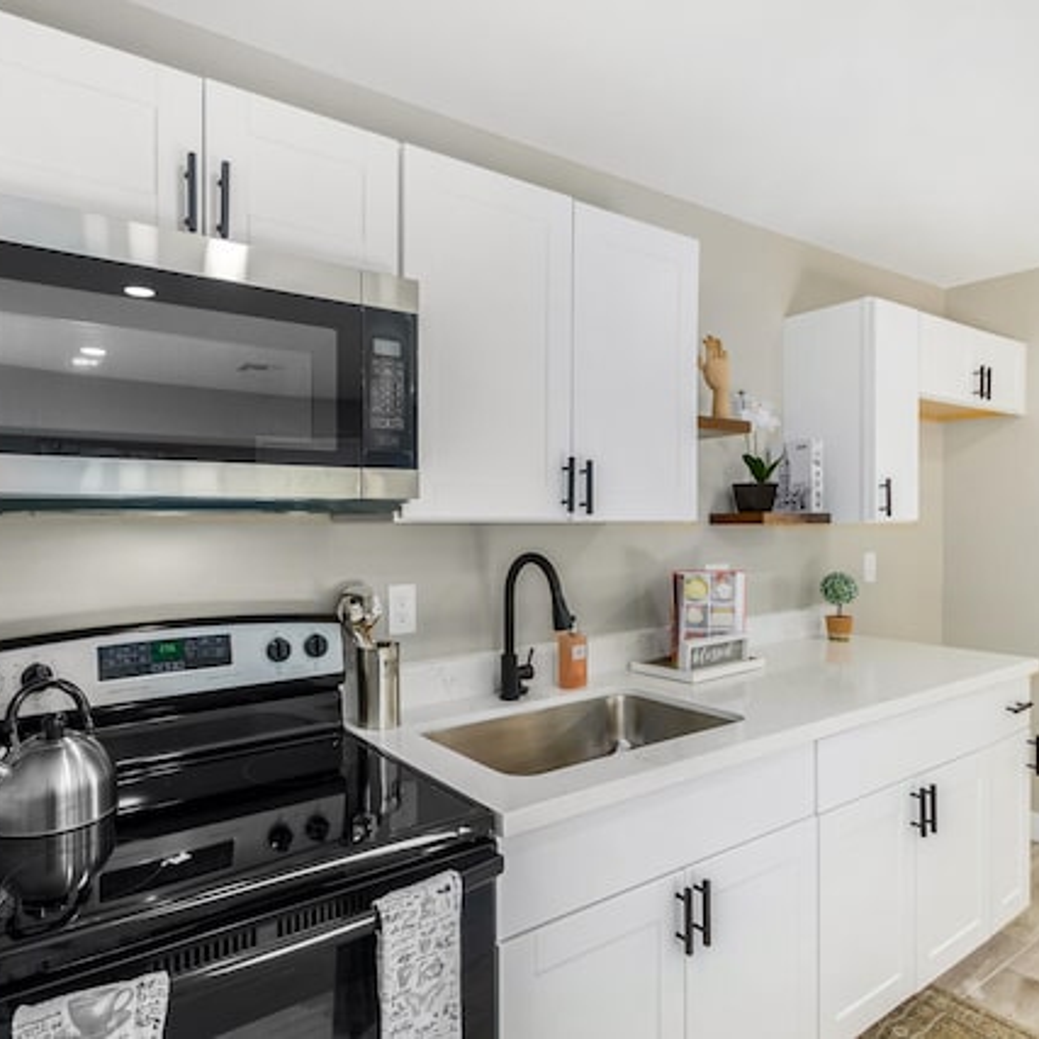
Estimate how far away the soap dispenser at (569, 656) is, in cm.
201.4
